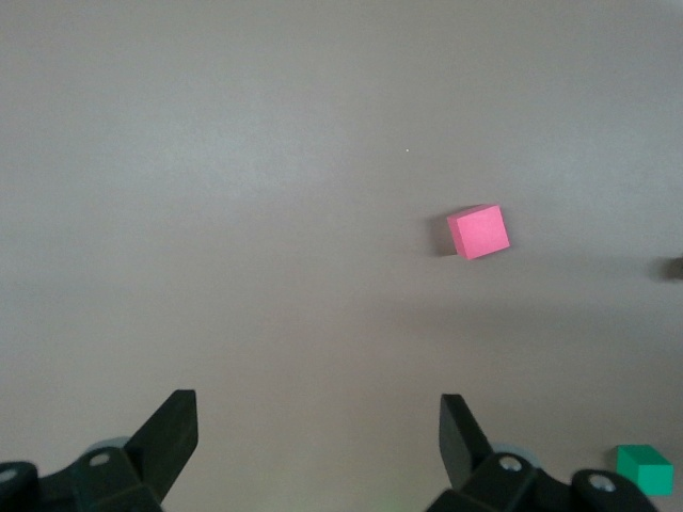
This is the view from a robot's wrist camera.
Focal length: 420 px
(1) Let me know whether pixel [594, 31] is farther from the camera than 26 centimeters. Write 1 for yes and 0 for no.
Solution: 1
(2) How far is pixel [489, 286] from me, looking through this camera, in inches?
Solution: 24.6
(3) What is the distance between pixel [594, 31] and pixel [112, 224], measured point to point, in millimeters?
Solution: 755
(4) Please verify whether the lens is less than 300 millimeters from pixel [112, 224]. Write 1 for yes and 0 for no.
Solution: 0
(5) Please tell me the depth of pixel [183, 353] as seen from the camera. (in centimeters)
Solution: 66.3
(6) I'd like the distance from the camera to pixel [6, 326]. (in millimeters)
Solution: 668
